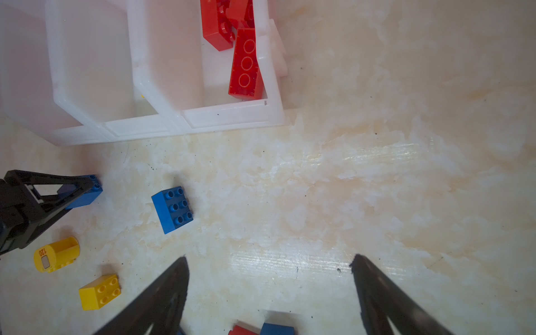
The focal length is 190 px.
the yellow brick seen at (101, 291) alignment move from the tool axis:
10.0 inches to the left / 8.1 inches down
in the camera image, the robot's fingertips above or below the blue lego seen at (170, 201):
below
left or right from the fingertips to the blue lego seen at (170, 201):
left
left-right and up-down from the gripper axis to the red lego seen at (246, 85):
0.9 inches to the left / 2.5 inches up
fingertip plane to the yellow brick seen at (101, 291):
4.4 inches
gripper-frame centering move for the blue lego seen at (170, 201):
4.9 inches to the left / 2.5 inches down
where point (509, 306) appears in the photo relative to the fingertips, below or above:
below
